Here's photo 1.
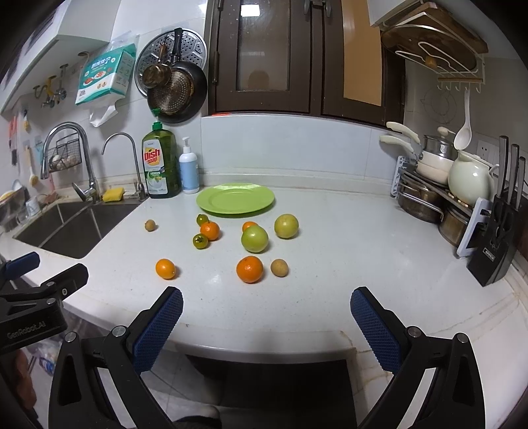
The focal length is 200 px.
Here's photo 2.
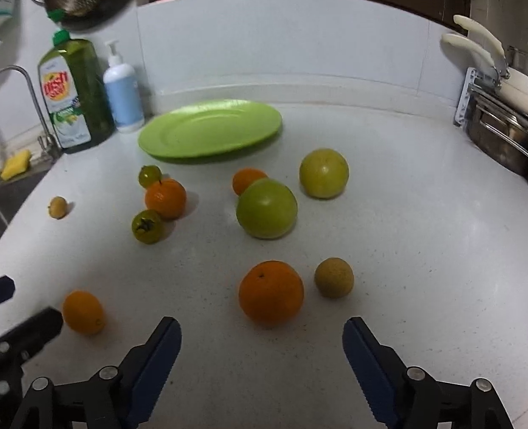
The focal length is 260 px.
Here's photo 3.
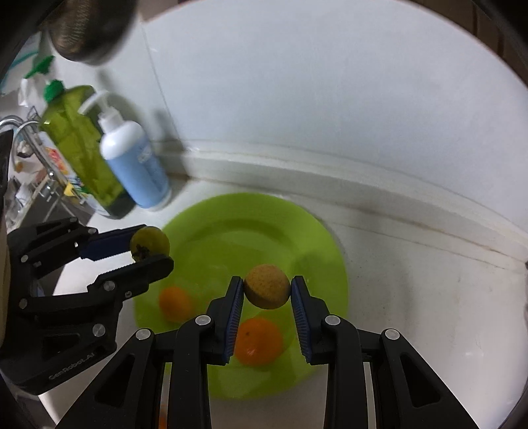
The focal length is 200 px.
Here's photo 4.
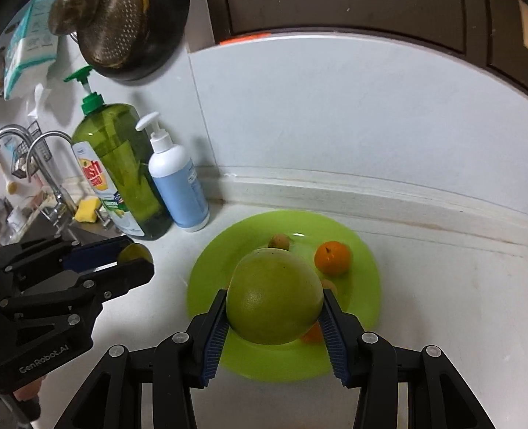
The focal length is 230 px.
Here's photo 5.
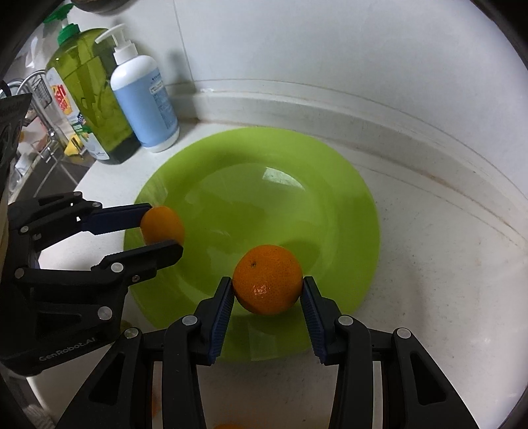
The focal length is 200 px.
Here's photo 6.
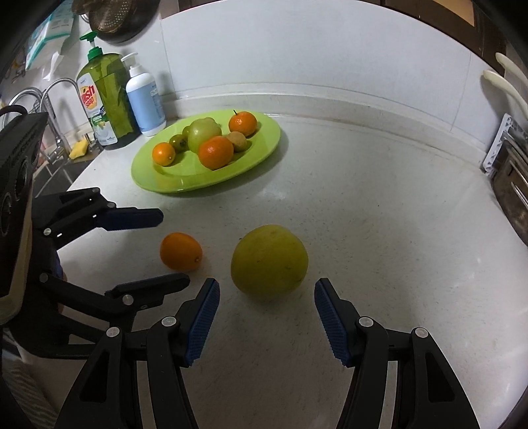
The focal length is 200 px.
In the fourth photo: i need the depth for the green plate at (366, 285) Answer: roughly 8.7 in
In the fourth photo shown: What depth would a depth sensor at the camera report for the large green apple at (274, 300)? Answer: roughly 3.5 in
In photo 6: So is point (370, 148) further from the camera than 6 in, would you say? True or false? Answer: true
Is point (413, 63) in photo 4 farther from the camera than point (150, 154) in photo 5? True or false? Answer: false
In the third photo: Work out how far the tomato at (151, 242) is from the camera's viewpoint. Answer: roughly 4.7 in
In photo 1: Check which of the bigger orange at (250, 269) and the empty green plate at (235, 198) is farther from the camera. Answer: the empty green plate
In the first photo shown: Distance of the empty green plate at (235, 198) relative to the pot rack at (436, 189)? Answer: roughly 23.9 in
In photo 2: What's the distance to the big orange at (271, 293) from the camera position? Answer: roughly 5.8 in
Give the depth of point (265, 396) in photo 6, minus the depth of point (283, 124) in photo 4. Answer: -6.9 in
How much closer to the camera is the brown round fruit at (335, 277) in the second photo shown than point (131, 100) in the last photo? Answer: 3.7 in
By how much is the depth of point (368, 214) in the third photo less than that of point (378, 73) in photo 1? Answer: 11.7 in
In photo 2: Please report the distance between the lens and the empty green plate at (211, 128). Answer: roughly 15.8 in
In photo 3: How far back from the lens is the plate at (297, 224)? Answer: roughly 8.5 in
